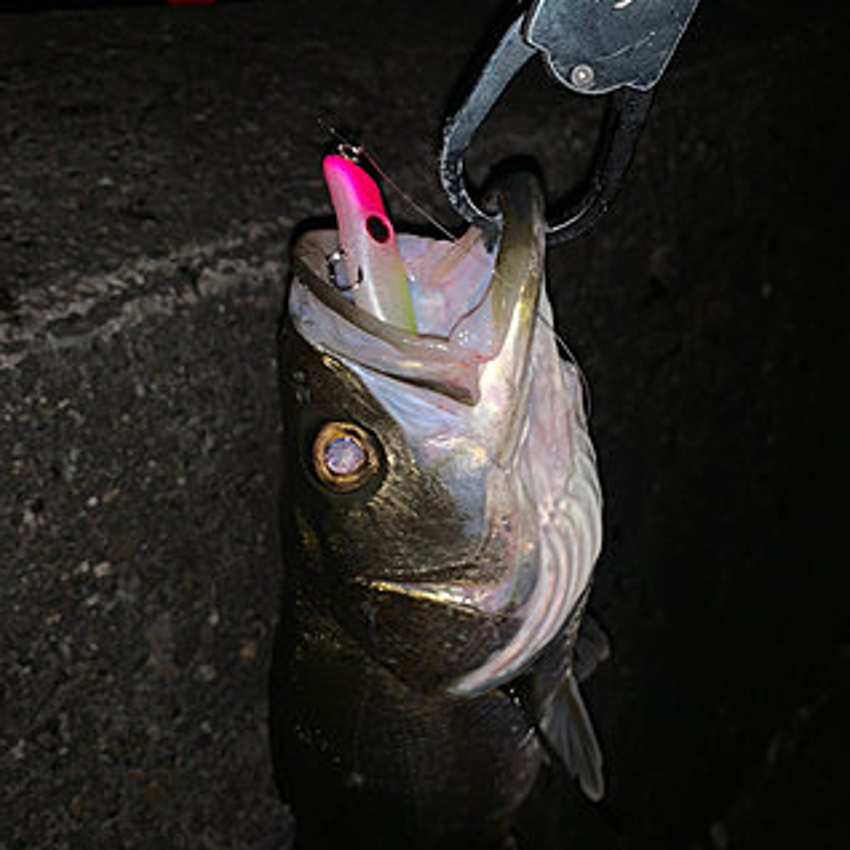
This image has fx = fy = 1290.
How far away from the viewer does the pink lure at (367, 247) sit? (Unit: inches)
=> 11.6 inches
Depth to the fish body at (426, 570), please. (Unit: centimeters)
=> 33.3 centimeters
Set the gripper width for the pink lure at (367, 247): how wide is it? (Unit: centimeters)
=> 1.2 centimeters
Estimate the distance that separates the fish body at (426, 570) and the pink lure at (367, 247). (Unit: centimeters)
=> 8.7 centimeters
